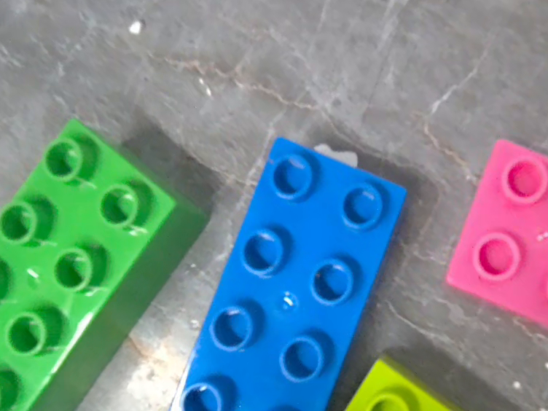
How far is it from pixel [218, 60] over to pixel [468, 110]? I need it in cm. Digits only.

7

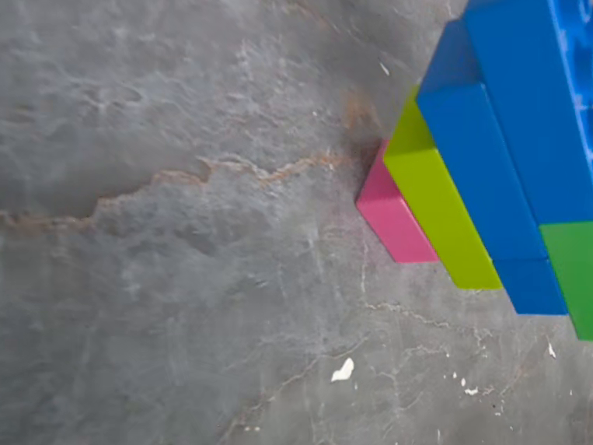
How far is it from pixel [129, 413] over to pixel [323, 168]? I need it in cm. Digits only.

9

